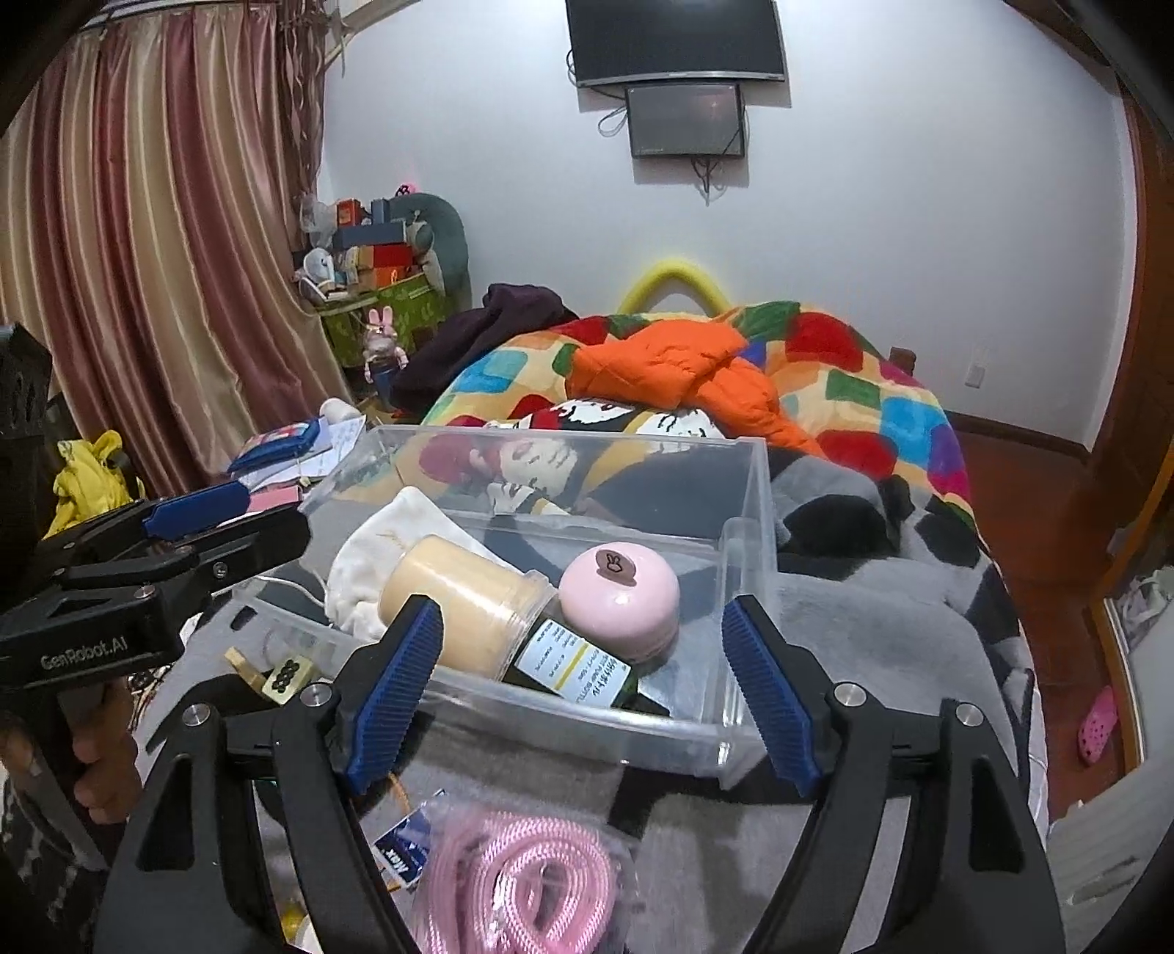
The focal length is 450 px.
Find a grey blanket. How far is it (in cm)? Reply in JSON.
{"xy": [844, 624], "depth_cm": 20.8}
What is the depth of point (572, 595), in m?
0.211
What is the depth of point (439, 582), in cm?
18.3
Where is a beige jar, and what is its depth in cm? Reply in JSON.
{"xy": [470, 610], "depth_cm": 17.6}
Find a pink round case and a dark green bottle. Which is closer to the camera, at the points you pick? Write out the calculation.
Pink round case: at (621, 599), depth ≈ 20.3 cm
Dark green bottle: at (580, 665), depth ≈ 17.3 cm
Compare the depths: 17.3 < 20.3
Answer: dark green bottle
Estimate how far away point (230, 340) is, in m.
1.287
